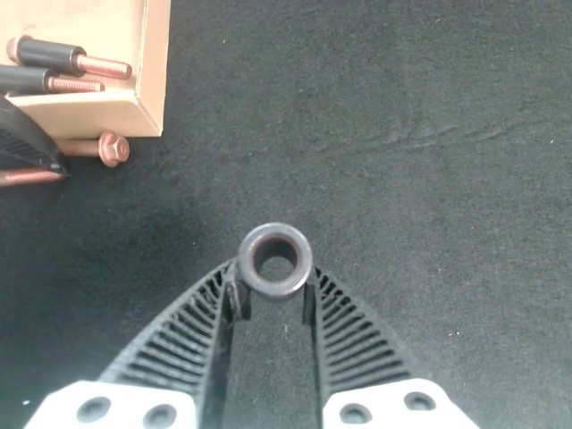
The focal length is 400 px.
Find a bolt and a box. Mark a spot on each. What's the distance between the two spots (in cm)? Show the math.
Bolt: at (27, 51), depth ≈ 24.5 cm
Box: at (121, 30), depth ≈ 26.9 cm
Difference in the image plane ≈ 5.3 cm
Depth difference = 26.9 − 24.5 = 2.4 cm
Total distance = √(difference in the image plane² + depth difference²) = √(5.3² + 2.4²) = 5.8 cm
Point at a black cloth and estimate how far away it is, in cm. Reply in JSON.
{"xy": [398, 129], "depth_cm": 24.6}
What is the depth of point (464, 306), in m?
0.217
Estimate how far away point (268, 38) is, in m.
0.265
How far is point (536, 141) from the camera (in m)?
0.241
